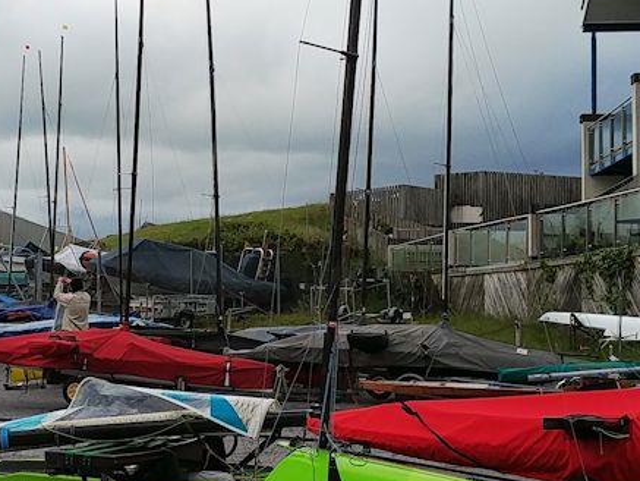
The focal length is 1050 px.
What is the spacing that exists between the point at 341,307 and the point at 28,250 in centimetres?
1908

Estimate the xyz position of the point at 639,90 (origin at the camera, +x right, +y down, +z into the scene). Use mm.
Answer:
(8249, -3876, 28098)

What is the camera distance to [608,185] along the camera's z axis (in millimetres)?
32940

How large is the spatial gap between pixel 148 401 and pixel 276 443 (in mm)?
1034

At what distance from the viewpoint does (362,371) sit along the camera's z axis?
16.1 m

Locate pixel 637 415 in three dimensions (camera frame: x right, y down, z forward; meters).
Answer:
(2.68, 1.48, 9.03)

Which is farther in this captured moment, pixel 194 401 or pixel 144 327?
pixel 144 327

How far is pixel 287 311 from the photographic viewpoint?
31532 millimetres

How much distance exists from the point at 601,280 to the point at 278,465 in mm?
16170

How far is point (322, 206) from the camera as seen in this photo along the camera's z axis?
167 feet

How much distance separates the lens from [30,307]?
2504cm

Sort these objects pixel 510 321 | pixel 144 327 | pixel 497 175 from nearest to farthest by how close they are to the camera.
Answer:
pixel 144 327 → pixel 510 321 → pixel 497 175

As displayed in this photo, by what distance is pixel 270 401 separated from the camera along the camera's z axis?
6.93 metres

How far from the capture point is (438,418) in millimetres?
9454

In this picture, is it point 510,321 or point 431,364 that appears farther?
point 510,321

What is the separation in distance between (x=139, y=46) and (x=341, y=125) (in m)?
17.3

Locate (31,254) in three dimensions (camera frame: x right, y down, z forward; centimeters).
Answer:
(-1054, 50, 3770)

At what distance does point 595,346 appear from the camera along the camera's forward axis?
1984 cm

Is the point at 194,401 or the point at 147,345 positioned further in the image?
the point at 147,345

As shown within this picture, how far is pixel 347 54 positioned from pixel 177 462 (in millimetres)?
3782

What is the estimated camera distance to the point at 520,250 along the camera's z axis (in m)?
25.9

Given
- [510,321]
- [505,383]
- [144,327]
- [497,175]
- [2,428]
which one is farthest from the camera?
[497,175]

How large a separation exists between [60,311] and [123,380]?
4.66 meters
